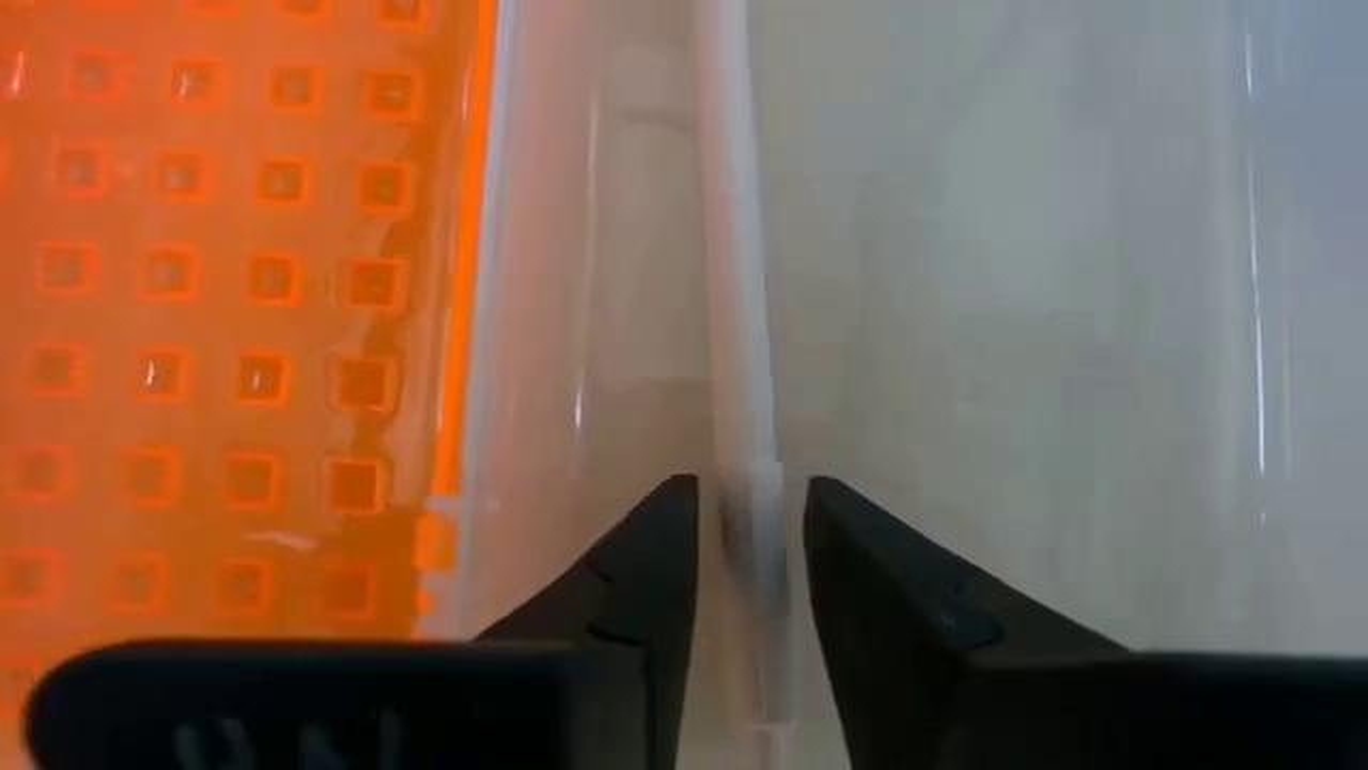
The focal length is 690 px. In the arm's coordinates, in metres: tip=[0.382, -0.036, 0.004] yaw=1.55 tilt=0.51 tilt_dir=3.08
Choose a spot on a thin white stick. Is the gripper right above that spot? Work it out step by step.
Thin white stick: pixel (747, 525)
Where the gripper would land: (750, 512)
Offset right in the image ≈ -0.001 m
Offset up in the image ≈ -0.002 m
Image right, in the arm's axes = (cos(yaw), sin(yaw)) = (cos(1.55), sin(1.55)) = (0.021, 1.000)
Image up, in the arm's axes = (-sin(yaw), cos(yaw)) = (-1.000, 0.021)
Move = offset right * image right + offset up * image up = -0.001 * (0.021, 1.000) + (-0.002) * (-1.000, 0.021) = (0.002, -0.001) m
Target = tip + move = (0.382, -0.036) + (0.002, -0.001) = (0.384, -0.037) m
Distance to move = sqrt(0.002^2 + (-0.001)^2) = 0.002 m
Lined up (within 0.02 m)? 0.002 < 0.02, so yes
